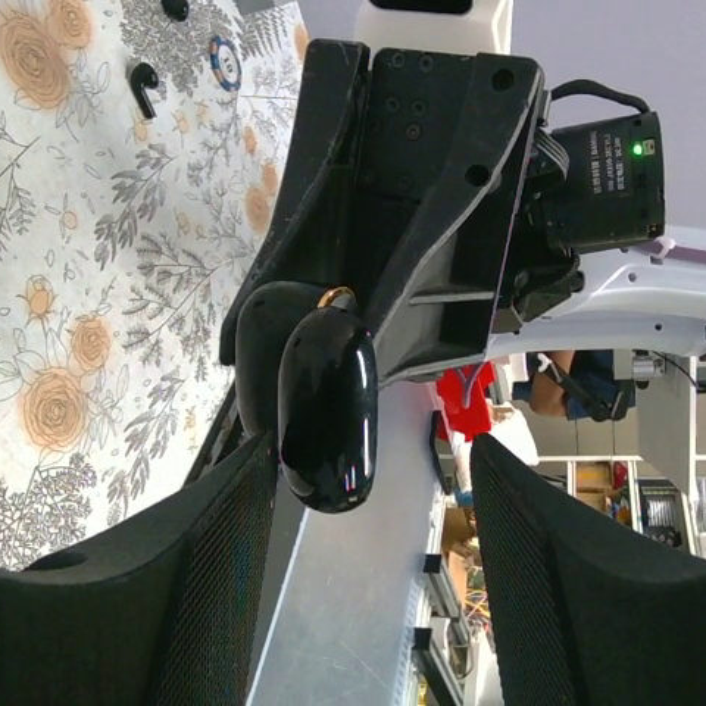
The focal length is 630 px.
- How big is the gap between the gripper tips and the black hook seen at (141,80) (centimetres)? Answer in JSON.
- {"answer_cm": 32.5}
